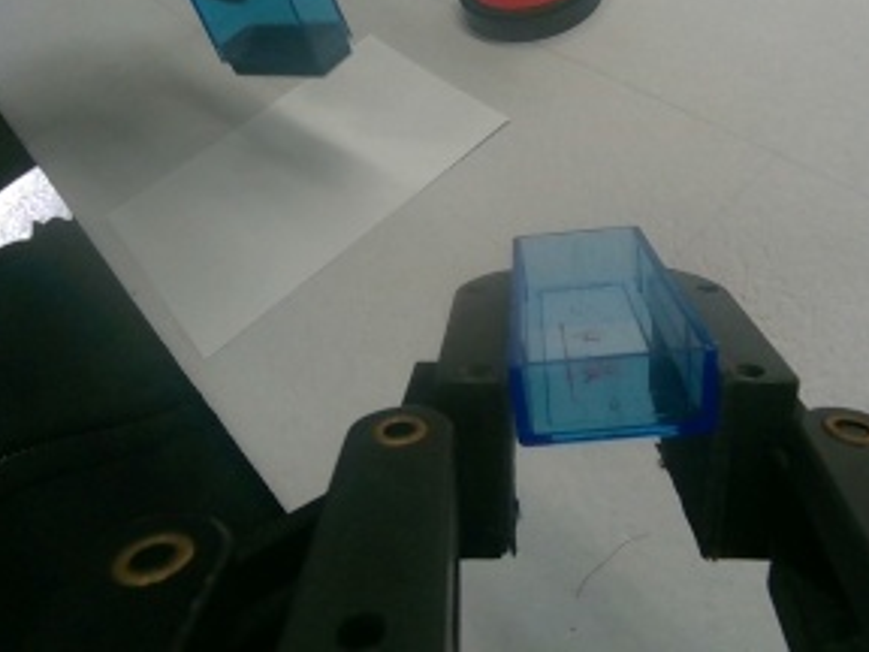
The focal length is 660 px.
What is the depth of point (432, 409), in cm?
7.7
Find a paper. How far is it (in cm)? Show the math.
Location: (264, 206)
Edges: (157, 285), (444, 85)
Size in pixels = sqrt((444 - 157)^2 + (285 - 85)^2) = 350 px
Real size: about 14.5 cm
Distance = focal length * real size / size in pixels = 660 * 14.5 / 350 = 27.3 cm
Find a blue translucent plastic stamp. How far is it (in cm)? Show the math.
Location: (614, 357)
Edges: (511, 339), (704, 328)
Size in pixels = sqrt((704 - 511)^2 + (339 - 328)^2) = 193 px
Real size: about 2.5 cm
Distance = focal length * real size / size in pixels = 660 * 2.5 / 193 = 8.5 cm
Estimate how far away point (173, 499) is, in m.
0.208
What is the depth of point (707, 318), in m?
0.088
